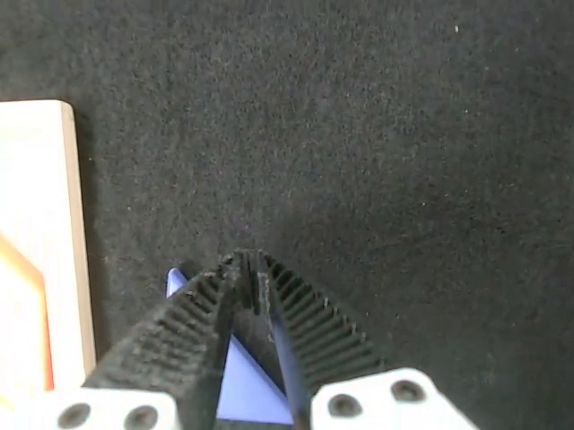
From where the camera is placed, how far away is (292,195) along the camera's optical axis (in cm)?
14.4

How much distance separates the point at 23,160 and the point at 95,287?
0.164 ft

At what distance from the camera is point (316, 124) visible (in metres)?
0.144

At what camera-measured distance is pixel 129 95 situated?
0.143 m

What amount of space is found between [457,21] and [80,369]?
0.179 meters

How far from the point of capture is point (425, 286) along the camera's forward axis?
0.146 m

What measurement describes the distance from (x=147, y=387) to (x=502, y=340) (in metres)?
0.126

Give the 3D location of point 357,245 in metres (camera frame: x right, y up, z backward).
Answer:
(0.027, -0.013, -0.145)

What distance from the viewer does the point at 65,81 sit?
143mm

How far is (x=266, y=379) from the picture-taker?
141 mm

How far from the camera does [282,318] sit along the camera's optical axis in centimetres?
10.3

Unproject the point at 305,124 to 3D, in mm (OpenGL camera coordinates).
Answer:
(8, 30, -144)

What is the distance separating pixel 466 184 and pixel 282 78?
0.075 m

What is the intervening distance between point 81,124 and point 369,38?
105 millimetres

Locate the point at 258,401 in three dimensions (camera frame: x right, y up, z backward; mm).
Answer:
(-8, -66, -139)

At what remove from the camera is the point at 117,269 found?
14.5cm

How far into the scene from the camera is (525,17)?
5.64 inches
